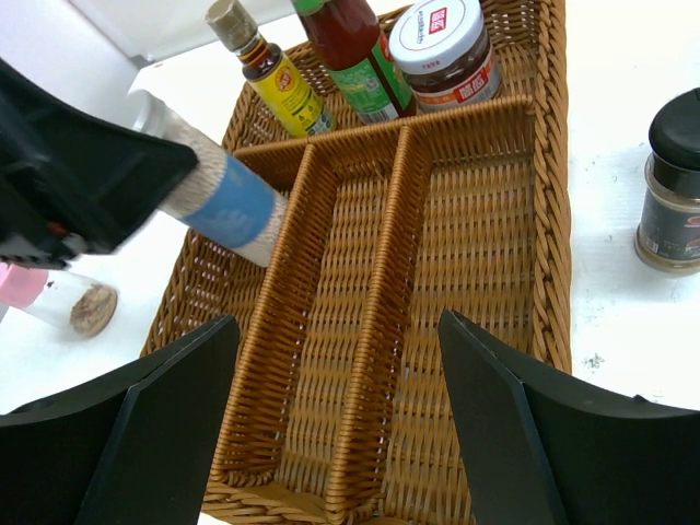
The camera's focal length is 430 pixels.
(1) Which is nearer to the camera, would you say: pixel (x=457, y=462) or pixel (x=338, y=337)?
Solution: Pixel (x=457, y=462).
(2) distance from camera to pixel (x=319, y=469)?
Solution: 28.3 cm.
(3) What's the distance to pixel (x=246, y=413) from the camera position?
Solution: 27.9 cm.
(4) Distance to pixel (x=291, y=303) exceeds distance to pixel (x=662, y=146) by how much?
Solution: 14.7 cm.
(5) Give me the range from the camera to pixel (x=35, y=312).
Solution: 43.5 cm.
